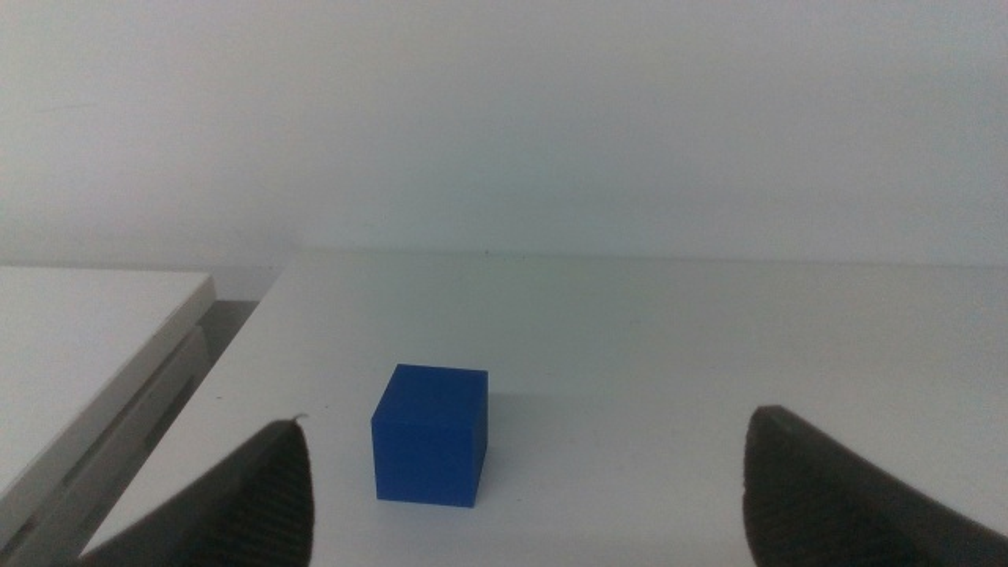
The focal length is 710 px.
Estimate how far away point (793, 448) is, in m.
0.10
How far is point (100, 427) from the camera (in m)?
0.45
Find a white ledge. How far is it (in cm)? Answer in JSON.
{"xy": [79, 363], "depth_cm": 48.3}
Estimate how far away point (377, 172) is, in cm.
61.9
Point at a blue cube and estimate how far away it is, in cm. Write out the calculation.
Location: (429, 437)
Edges: (424, 502), (434, 367)
Size in pixels = √((434 − 424)² + (502 − 367)²) = 135 px
True size ≈ 6.9 cm
Depth = focal length × true size ÷ size in pixels = 710 × 6.9 ÷ 135 = 36.3 cm
